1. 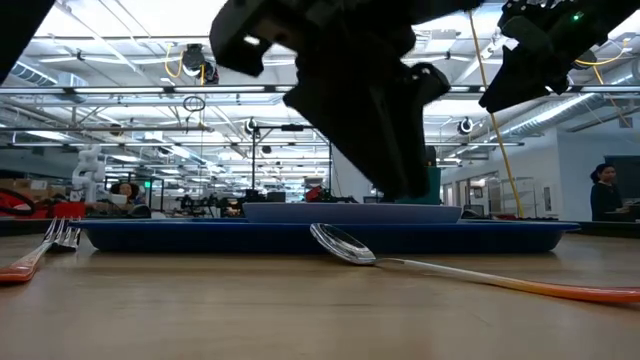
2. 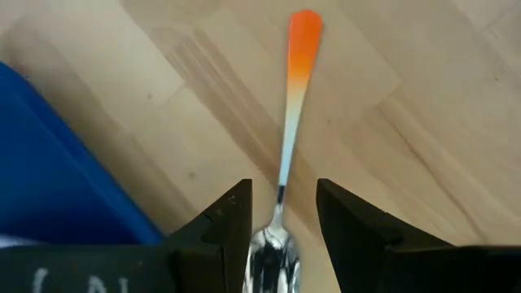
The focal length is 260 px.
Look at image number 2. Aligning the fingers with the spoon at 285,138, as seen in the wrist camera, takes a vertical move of 1 cm up.
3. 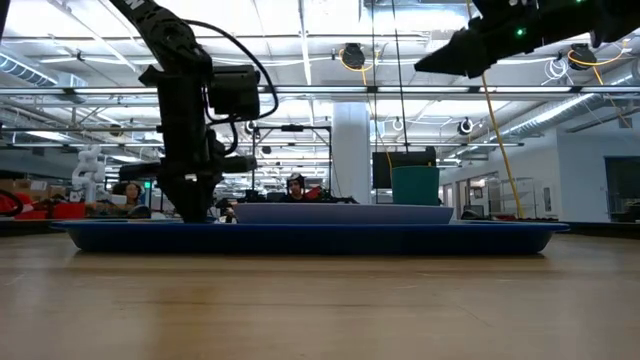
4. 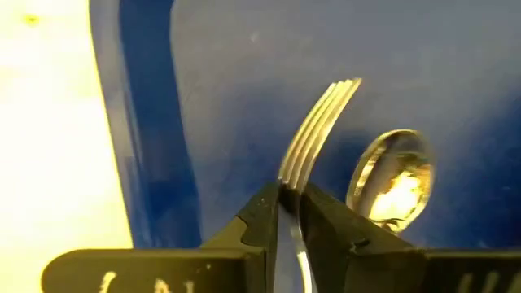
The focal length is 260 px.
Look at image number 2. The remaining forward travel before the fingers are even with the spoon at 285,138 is 4 cm.
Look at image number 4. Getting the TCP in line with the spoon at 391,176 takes 4 cm to the right and 1 cm up.
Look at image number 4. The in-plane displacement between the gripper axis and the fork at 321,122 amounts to 1 cm to the right and 3 cm up.
